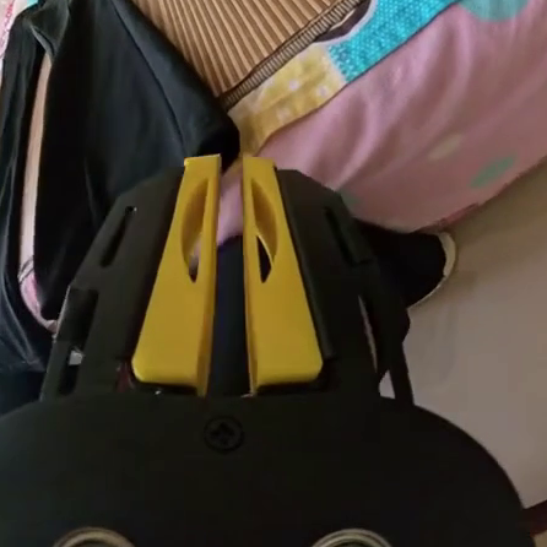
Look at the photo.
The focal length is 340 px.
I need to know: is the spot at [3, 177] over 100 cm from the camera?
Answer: Nope
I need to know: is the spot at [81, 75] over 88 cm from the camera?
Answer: Nope
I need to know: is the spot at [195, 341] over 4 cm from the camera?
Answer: Yep
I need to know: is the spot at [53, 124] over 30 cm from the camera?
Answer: Yep
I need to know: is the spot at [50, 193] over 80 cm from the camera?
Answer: Nope
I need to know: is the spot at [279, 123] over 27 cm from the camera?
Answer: Nope
